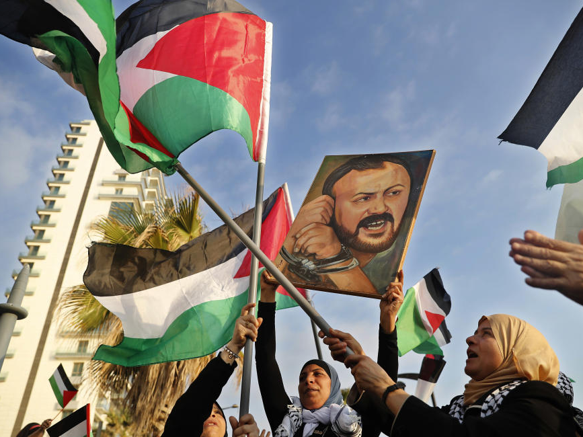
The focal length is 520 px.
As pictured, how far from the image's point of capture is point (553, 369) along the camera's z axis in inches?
91.6

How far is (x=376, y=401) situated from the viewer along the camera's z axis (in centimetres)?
240

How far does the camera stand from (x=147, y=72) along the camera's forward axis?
14.7 feet

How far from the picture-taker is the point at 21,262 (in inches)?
2226

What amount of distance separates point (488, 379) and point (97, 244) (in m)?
3.78

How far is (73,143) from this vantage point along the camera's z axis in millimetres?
64249

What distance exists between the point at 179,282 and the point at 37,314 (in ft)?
172

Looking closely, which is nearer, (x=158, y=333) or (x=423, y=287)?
(x=158, y=333)

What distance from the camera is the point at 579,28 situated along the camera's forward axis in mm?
3337

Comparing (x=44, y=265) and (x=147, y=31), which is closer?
(x=147, y=31)

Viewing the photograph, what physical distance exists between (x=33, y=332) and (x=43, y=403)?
7195 mm

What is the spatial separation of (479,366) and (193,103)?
3084mm

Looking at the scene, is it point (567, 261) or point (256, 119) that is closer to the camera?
point (567, 261)

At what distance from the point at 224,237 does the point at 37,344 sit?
5138cm

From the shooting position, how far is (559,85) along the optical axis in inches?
136

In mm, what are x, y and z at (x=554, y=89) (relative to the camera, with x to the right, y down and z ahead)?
(1776, -870, 3502)

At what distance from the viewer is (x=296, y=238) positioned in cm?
402

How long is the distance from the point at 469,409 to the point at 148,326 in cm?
323

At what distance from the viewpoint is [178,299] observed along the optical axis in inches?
193

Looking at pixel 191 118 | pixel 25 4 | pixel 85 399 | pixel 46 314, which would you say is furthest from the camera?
pixel 46 314

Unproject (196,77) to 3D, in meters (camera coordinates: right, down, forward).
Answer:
(-0.82, -1.21, 4.48)

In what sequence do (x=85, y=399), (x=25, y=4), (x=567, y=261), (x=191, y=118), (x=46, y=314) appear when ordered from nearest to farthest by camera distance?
(x=567, y=261), (x=25, y=4), (x=191, y=118), (x=85, y=399), (x=46, y=314)

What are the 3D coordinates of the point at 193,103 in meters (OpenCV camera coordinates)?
(-0.83, -0.97, 4.39)
